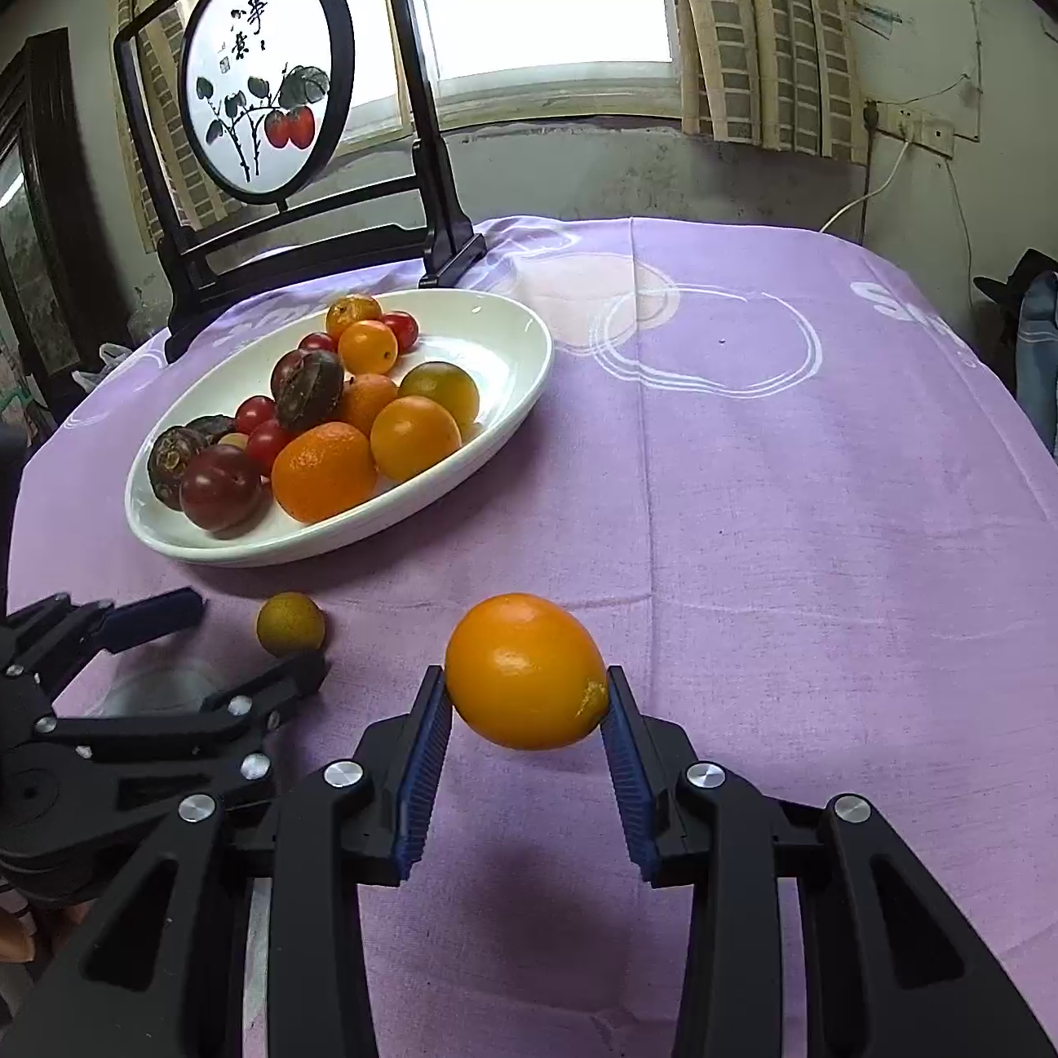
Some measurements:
| farther one between the purple cloth and the orange fruit at pixel column 525, row 669 | The purple cloth. |
| nearer of the white plate and the small yellow fruit at pixel column 289, row 621 | The small yellow fruit. |
| width of the orange fruit at pixel column 525, row 669 in scene | 3.6 centimeters. |
